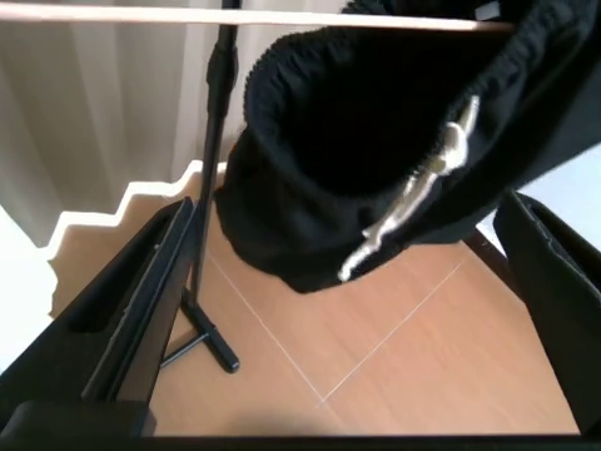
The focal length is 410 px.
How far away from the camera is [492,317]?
1376 millimetres

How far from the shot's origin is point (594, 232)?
112.0cm

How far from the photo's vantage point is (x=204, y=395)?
1.064 m

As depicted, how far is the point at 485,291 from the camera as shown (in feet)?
4.700

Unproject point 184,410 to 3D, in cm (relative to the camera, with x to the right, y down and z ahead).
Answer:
(-29.4, 47.3, 103.5)

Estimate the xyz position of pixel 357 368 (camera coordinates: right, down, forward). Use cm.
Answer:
(17.1, 42.7, 118.7)

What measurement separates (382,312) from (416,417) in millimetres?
323

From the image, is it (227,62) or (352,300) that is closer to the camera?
(227,62)

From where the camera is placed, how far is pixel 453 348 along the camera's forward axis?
4.212ft

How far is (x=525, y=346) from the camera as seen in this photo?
1.339 m

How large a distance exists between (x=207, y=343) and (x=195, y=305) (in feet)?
0.369

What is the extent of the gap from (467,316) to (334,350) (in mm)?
503

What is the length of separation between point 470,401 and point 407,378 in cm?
20.9

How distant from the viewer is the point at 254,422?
1.051m

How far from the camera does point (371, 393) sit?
1155 millimetres

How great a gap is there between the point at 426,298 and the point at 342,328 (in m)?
0.334

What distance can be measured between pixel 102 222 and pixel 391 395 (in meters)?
1.000

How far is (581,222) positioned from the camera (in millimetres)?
1133

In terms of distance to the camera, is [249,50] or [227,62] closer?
[227,62]

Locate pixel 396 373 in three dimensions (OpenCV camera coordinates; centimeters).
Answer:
(29.2, 45.0, 120.3)
